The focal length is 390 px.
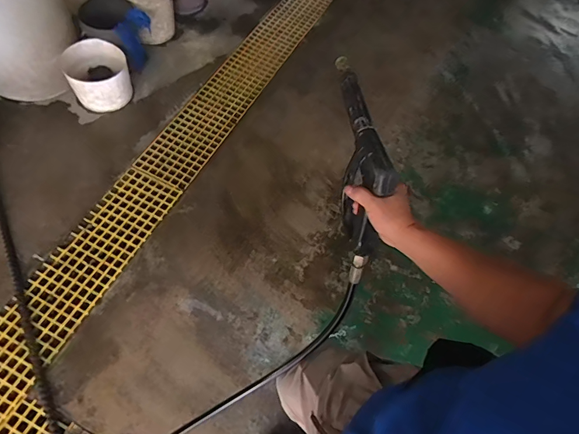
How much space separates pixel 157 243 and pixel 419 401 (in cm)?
136.4

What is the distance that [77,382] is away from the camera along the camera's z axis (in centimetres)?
132.1

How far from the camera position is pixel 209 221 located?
1702mm

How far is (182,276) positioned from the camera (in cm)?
153.2

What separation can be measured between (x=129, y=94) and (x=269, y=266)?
44.16 inches

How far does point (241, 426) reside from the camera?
4.291 ft

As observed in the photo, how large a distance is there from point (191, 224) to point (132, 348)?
54.2 cm

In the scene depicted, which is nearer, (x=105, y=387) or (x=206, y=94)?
(x=105, y=387)

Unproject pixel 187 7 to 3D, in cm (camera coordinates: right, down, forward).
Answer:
(-60.9, -125.4, 231.6)

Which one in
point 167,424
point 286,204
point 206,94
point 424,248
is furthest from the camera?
point 206,94

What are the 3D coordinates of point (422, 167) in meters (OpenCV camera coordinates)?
(0.677, -0.253, 1.967)

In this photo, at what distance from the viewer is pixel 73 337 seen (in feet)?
4.534

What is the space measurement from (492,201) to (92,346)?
6.180 feet

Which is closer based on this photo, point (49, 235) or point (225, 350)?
point (225, 350)

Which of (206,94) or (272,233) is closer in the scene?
(272,233)

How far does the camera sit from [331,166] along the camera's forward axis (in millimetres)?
1797

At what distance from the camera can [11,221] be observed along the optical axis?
60.69 inches

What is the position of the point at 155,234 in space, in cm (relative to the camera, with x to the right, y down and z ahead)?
(-55.7, 7.2, 161.2)

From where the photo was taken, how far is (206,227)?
168.5 cm

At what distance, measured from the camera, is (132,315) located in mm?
1456

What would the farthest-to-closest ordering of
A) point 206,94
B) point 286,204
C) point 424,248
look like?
1. point 206,94
2. point 286,204
3. point 424,248

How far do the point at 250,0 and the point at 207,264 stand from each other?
1.858 meters

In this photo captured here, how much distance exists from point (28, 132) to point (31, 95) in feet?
0.570
